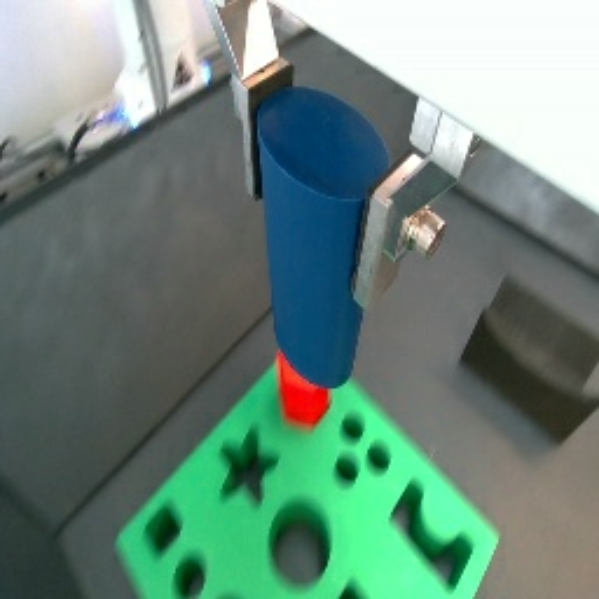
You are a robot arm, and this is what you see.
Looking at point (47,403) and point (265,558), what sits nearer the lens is point (265,558).
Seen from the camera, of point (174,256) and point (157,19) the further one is point (157,19).
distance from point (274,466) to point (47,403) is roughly 224 millimetres
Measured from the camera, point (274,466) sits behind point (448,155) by 260 millimetres.
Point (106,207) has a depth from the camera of 379 millimetres.
